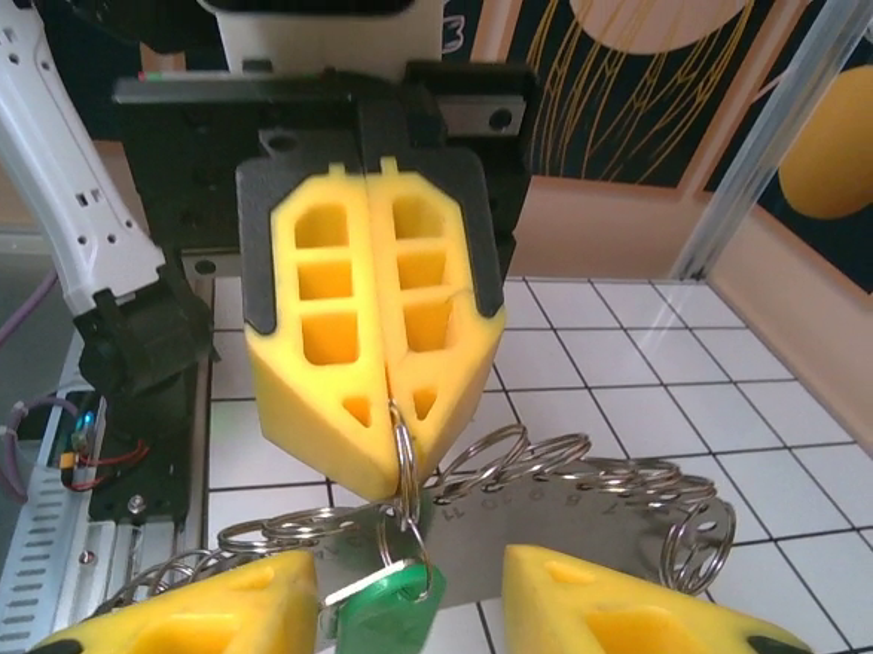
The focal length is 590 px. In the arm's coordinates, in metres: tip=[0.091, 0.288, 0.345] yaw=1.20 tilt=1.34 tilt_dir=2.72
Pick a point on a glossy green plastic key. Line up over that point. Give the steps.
Glossy green plastic key: at (385, 617)
Where the gripper would land: (386, 642)
Error right in the image ~ 0.000 m
Error up in the image ~ 0.003 m
Image right, in the arm's axes = (cos(yaw), sin(yaw)) = (cos(1.20), sin(1.20)) = (0.362, 0.932)
Image up, in the arm's axes = (-sin(yaw), cos(yaw)) = (-0.932, 0.362)
Move = error right * image right + error up * image up = 0.000 * (0.362, 0.932) + 0.003 * (-0.932, 0.362) = (-0.003, 0.001) m
Target = tip + move = (0.091, 0.288) + (-0.003, 0.001) = (0.088, 0.289) m
Distance to move = sqrt((-0.003)**2 + 0.001**2) = 0.003 m
Lined up before moving (within 0.02 m)? 0.003 < 0.02, so yes
